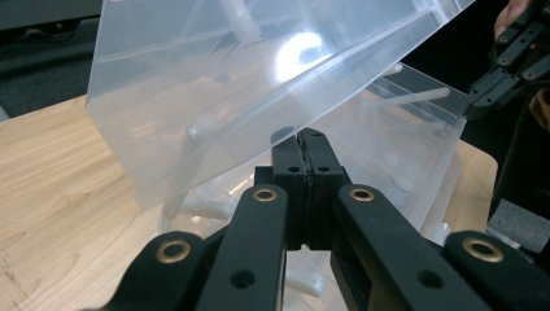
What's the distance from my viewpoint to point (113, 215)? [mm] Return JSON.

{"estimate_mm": 317}

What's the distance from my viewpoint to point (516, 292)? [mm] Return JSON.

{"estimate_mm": 49}

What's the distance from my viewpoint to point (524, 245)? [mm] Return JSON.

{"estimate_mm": 1255}

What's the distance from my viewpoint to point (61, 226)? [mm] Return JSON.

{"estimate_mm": 298}

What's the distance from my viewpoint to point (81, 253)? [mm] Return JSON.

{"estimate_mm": 283}

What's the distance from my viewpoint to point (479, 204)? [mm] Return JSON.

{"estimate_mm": 438}

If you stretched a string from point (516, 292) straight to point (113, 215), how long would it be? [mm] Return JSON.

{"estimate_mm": 353}

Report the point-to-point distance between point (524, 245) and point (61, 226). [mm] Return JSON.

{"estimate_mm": 1686}

